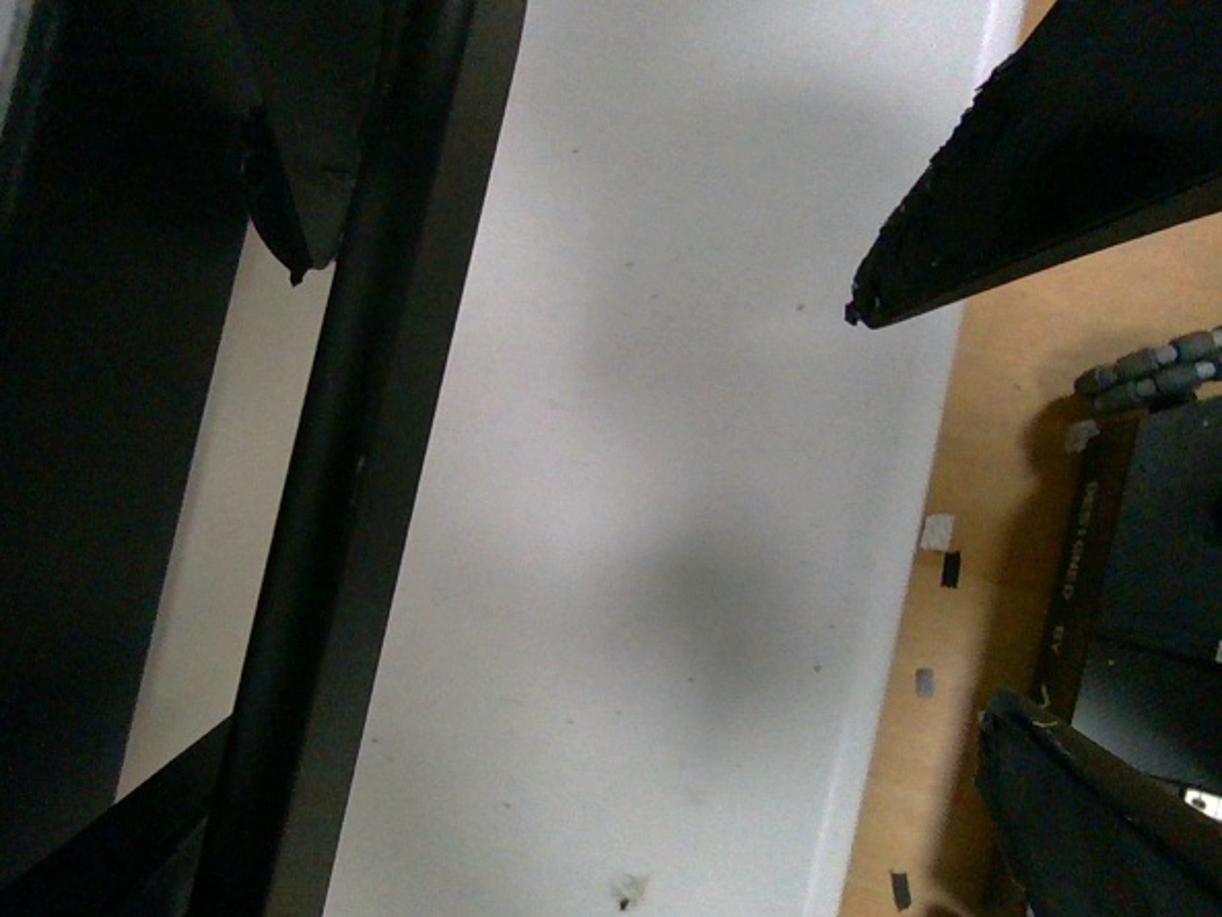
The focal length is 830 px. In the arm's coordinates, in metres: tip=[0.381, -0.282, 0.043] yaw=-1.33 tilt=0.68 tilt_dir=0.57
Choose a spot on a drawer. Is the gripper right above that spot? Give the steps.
Drawer: pixel (687, 619)
Where the gripper would land: (705, 638)
Gap right in the image ≈ -0.005 m
Gap up in the image ≈ 0.005 m
Image right, in the arm's axes = (cos(yaw), sin(yaw)) = (cos(-1.33), sin(-1.33)) = (0.238, -0.971)
Image up, in the arm's axes = (-sin(yaw), cos(yaw)) = (0.971, 0.238)
Move = gap right × image right + gap up × image up = -0.005 × (0.238, -0.971) + 0.005 × (0.971, 0.238) = (0.004, 0.006) m
New position = tip + move = (0.381, -0.282) + (0.004, 0.006) = (0.385, -0.276) m
Distance to move = √(0.004² + 0.006²) = 0.007 m
Lined up (within 0.02 m)? 0.007 < 0.02, so yes
